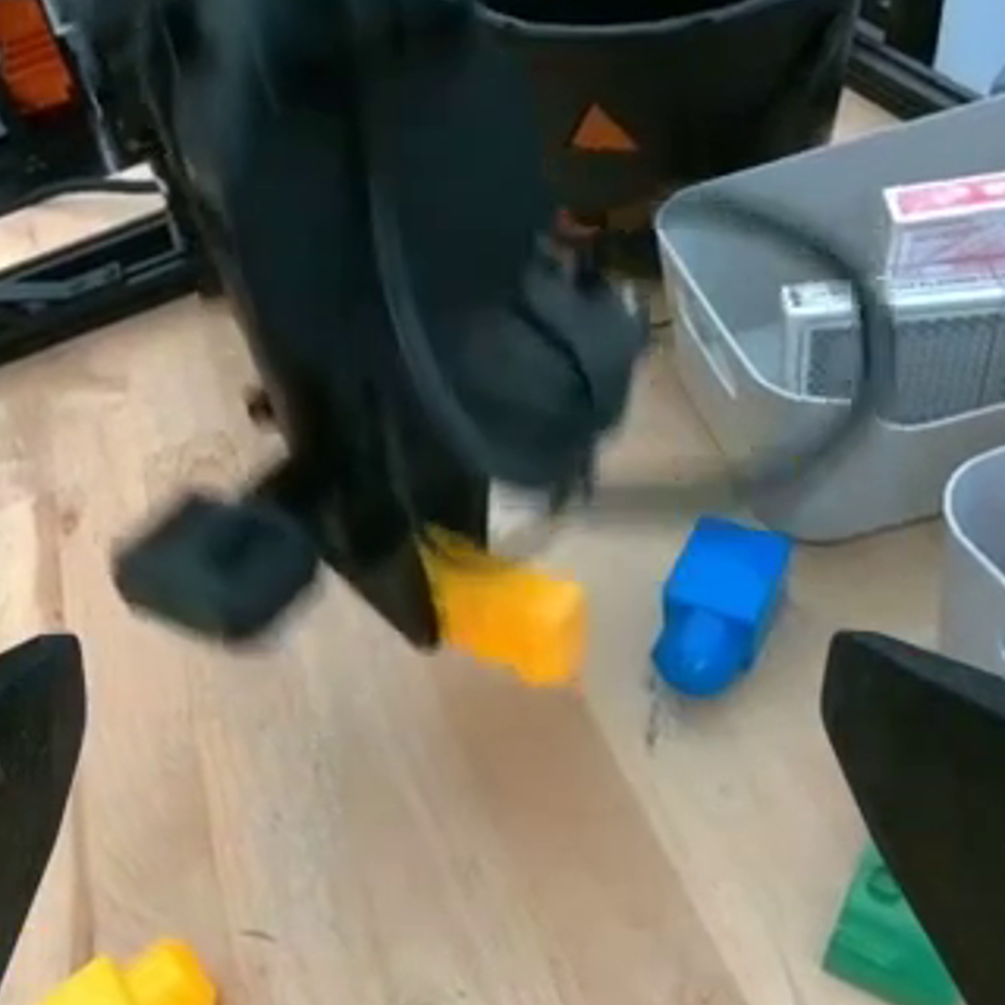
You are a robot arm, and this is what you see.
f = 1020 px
To place the green block at <884, 959> at the blue block at <720, 588>, the robot would have to move it horizontally to the left in the image.
Considering only the image's vertical axis, the way the blue block at <720, 588> lies from the green block at <884, 959> is up.
